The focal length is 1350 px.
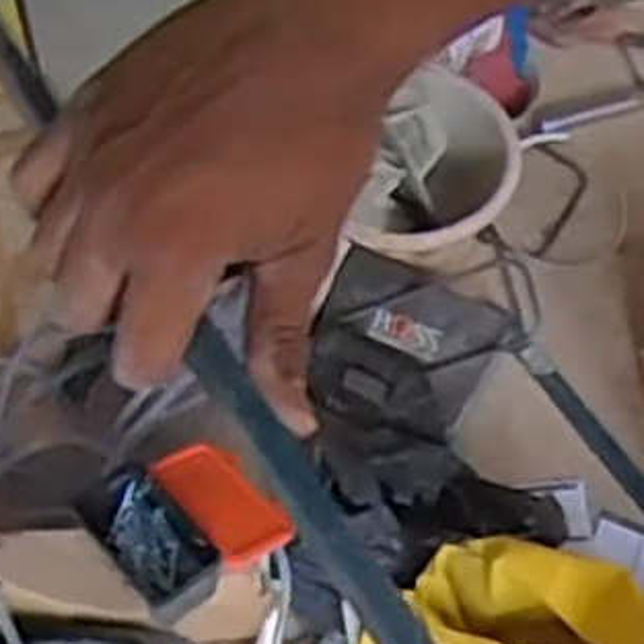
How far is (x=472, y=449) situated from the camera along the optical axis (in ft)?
4.766

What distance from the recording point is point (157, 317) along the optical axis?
40.4 cm

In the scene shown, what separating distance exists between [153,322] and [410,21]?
0.116 m

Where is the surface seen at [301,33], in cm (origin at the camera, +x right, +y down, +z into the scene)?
(-0.6, -8.3, 38.8)

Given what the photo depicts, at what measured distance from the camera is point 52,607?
124.2 cm

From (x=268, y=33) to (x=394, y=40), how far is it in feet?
0.119

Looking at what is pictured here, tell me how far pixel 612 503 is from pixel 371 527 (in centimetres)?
33.2

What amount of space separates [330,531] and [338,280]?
1.112 m

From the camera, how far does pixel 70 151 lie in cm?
41.8

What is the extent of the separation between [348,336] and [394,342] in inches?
2.23

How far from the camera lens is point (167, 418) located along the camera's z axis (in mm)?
1449

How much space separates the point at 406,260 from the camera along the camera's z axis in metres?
1.513

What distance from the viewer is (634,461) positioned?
4.986ft

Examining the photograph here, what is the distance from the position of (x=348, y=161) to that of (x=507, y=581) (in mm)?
943

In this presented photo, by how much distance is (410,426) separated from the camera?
4.690 feet

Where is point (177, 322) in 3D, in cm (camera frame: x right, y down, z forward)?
(-4.2, 0.0, 40.5)

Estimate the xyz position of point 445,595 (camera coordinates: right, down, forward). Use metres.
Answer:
(0.118, 0.258, 1.291)

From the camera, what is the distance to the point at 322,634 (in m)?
1.349
